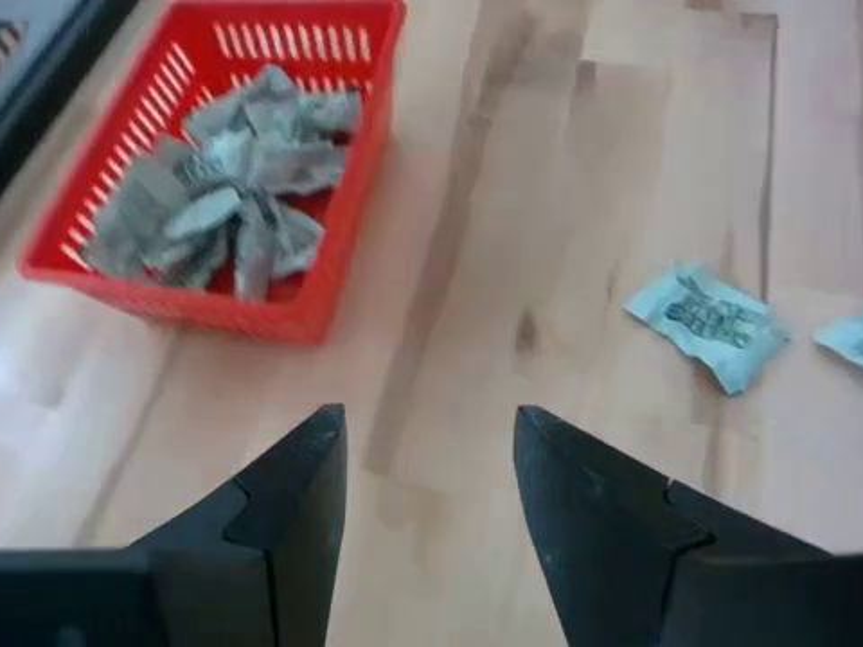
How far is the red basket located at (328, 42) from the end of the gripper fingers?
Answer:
212 mm
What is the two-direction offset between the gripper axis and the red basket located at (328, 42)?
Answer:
left: 34 mm and up: 87 mm
